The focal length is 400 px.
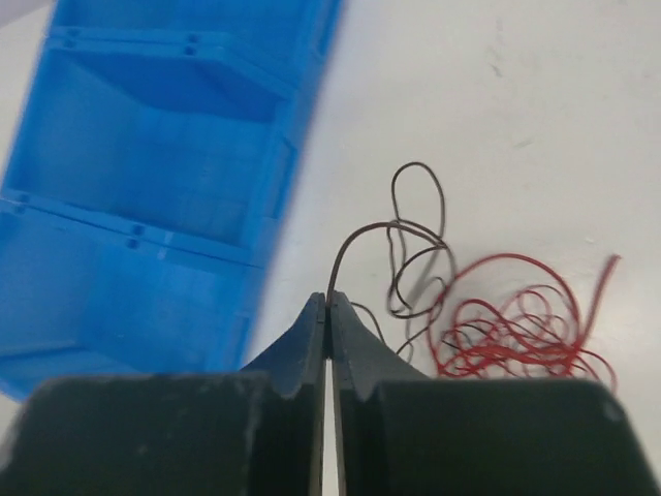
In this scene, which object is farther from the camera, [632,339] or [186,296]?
[186,296]

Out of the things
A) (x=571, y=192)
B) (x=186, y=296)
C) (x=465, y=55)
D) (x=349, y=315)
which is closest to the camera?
(x=349, y=315)

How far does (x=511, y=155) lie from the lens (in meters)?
0.323

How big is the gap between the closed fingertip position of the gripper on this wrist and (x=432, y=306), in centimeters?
19.7

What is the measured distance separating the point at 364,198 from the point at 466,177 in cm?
8.8

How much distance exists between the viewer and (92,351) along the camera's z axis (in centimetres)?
42.7

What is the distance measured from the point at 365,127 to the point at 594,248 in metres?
0.211

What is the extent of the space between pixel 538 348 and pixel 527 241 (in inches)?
3.20

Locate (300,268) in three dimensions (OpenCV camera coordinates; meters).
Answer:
(-0.029, 0.013, 0.371)

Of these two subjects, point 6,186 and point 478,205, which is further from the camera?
point 6,186

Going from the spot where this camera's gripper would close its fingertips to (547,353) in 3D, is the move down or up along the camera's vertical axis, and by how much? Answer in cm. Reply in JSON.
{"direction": "down", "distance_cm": 5.6}

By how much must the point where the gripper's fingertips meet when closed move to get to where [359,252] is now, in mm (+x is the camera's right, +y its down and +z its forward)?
(26, -18, 204)

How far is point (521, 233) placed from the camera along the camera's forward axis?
12.32 inches

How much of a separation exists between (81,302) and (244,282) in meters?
0.236

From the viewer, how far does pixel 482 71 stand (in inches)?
13.39

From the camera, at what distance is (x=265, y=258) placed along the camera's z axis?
0.354 metres

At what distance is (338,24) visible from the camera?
0.384m

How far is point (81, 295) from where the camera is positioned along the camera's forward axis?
43.9 cm

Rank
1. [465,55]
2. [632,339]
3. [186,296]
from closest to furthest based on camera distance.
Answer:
[632,339] < [465,55] < [186,296]

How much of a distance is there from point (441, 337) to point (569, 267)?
4.28 inches

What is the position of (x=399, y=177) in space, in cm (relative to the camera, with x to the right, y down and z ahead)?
(5.9, -6.6, 35.1)

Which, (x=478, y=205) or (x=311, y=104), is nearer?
(x=478, y=205)

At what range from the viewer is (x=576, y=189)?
0.304m

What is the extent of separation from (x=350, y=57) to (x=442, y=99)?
0.101 m

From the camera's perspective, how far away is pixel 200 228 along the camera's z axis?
41.0cm

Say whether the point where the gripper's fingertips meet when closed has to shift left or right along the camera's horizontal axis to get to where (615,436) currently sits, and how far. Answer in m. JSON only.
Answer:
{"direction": "right", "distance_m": 0.023}

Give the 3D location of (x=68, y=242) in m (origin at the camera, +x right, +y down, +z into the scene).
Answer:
(-0.273, -0.012, 0.414)
